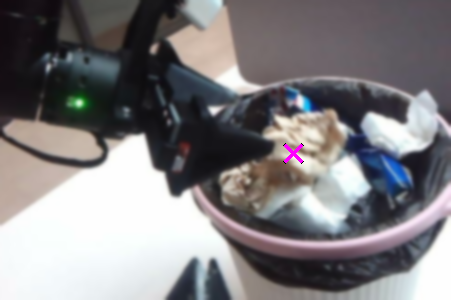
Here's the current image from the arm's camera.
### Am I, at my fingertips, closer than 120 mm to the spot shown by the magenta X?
No.

